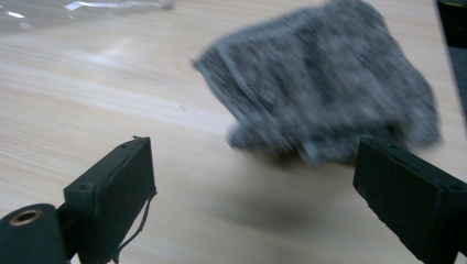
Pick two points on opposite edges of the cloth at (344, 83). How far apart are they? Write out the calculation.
Physical size: about 12.0 cm
Edges: (234, 116), (410, 64)
Size in the image = sqrt((410 - 234)^2 + (116 - 64)^2) = 184 px
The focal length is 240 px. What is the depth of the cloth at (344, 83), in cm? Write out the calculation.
Distance from the camera = focal length * physical size / size in the image = 240 * 12.0 / 184 = 15.7 cm
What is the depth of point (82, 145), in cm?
16.4
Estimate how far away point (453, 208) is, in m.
0.059
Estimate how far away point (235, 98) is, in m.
0.172
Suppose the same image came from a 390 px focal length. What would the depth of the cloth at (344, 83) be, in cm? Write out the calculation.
Distance from the camera = focal length * physical size / size in the image = 390 * 12.0 / 184 = 25.4 cm
